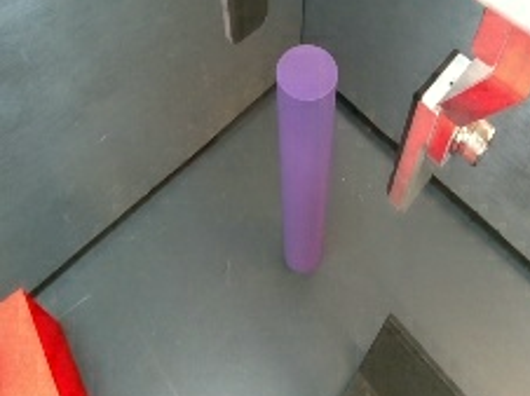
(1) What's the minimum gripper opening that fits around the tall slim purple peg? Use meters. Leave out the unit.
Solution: 0.031
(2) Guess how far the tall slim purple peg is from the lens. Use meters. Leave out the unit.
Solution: 0.211
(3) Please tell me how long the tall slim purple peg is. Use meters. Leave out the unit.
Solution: 0.149
